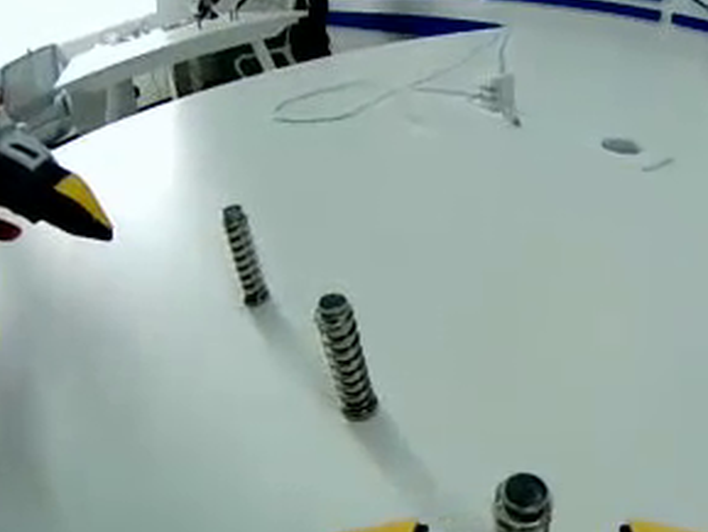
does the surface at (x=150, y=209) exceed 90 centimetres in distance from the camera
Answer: No
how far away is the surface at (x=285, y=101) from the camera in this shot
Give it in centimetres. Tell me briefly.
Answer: The estimated depth of the surface at (x=285, y=101) from the camera is 70.0 centimetres.
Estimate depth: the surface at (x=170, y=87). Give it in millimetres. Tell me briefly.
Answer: The distance between the lens and the surface at (x=170, y=87) is 4086 millimetres.
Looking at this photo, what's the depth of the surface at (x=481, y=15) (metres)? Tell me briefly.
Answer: The surface at (x=481, y=15) lies at roughly 2.759 metres from the camera.
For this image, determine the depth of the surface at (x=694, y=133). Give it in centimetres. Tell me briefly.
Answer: Relative to the camera, the surface at (x=694, y=133) sits at a depth of 45.6 centimetres.
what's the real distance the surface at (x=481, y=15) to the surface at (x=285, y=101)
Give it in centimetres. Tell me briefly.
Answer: The straight-line distance between the surface at (x=481, y=15) and the surface at (x=285, y=101) is 253.9 centimetres.
